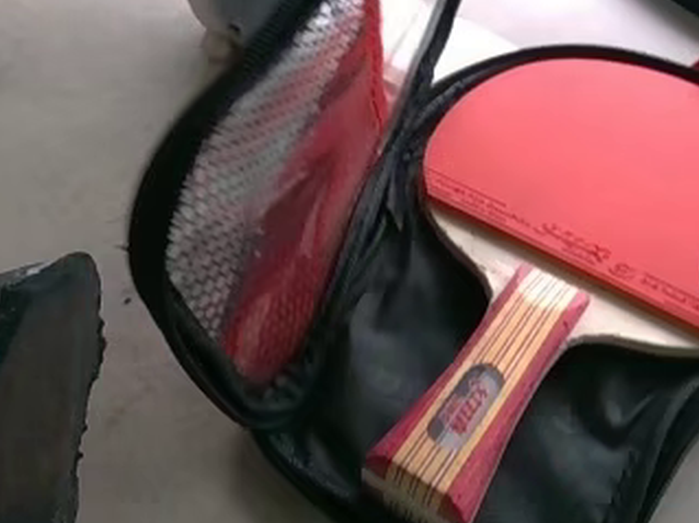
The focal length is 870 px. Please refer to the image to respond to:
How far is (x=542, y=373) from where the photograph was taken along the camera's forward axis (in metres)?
0.270

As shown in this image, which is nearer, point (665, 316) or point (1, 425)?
point (1, 425)

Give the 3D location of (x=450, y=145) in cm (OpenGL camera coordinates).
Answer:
(3.9, 4.6, -33.8)

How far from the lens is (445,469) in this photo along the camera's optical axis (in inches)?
9.30

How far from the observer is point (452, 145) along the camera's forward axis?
1.111 feet

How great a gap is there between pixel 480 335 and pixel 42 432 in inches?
8.01

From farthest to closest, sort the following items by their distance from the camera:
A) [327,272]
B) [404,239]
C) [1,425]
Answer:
[404,239] > [327,272] > [1,425]

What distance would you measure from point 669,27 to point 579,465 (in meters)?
0.267

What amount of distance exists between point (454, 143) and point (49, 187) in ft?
0.518

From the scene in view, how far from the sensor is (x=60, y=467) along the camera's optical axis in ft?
0.283

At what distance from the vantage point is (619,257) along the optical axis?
303mm

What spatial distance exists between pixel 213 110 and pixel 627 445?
18.4cm

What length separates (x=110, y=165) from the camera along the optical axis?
33.7 cm

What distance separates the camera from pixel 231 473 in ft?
0.822

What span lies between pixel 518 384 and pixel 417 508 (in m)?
0.049

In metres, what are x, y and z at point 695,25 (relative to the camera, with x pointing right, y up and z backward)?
(0.174, 0.120, -0.436)

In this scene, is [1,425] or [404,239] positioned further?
[404,239]

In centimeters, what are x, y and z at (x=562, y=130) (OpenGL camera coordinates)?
(8.6, 5.4, -35.4)

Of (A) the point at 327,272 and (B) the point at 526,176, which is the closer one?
(A) the point at 327,272

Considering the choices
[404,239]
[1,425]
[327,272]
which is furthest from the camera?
[404,239]

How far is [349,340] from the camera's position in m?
0.278

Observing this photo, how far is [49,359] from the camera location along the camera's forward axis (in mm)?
83

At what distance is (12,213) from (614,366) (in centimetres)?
21.7
